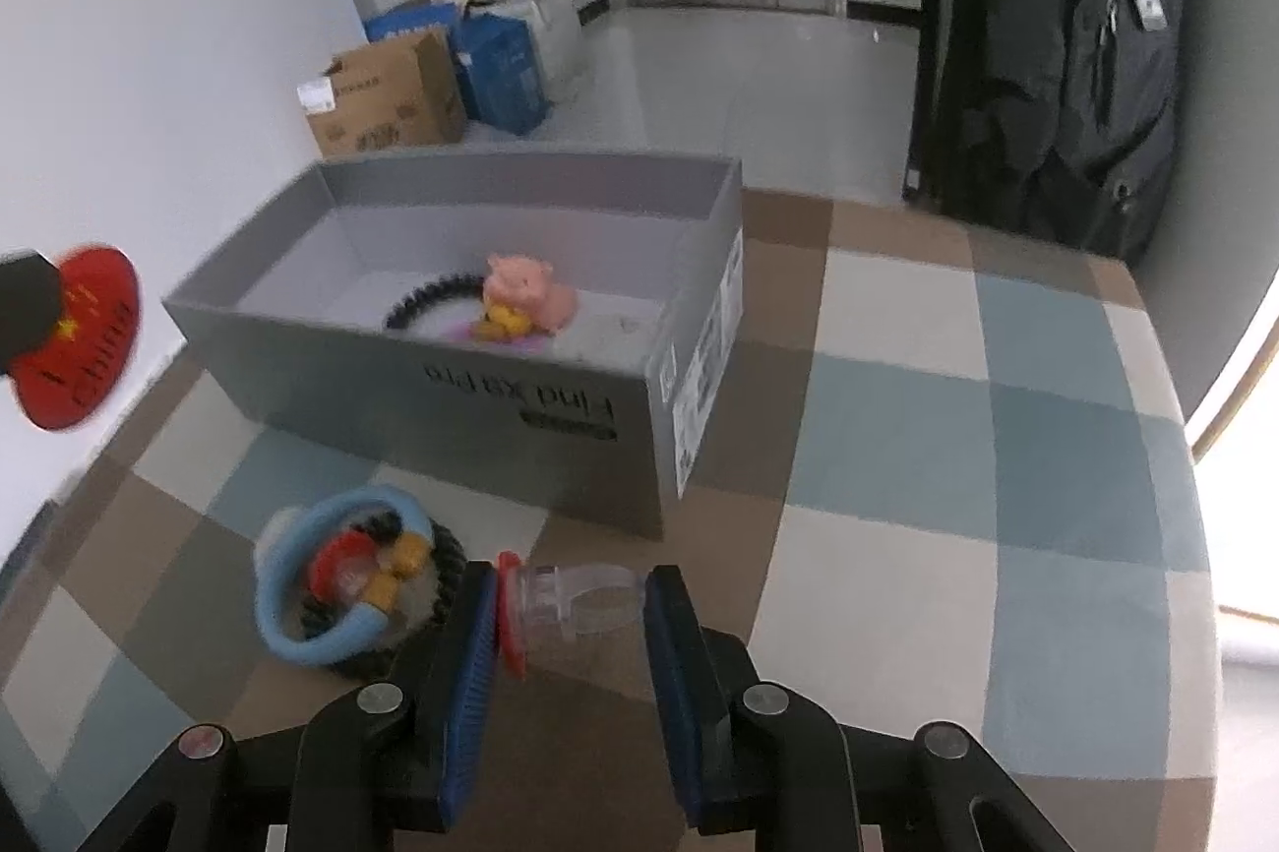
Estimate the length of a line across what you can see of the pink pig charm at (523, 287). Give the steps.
Physical span: about 3.3 cm
Edge pixels: (490, 272), (575, 311)
Apparent span = sqrt((575 - 490)^2 + (311 - 272)^2) = 94 px
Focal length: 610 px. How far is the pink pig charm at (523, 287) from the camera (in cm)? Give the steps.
Depth = focal length * physical span / apparent span = 610 * 3.3 / 94 = 21.4 cm
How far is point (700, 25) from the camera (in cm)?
177.7
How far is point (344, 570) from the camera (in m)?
0.150
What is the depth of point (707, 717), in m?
0.074
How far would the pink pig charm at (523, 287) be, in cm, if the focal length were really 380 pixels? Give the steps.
Depth = focal length * physical span / apparent span = 380 * 3.3 / 94 = 13.3 cm
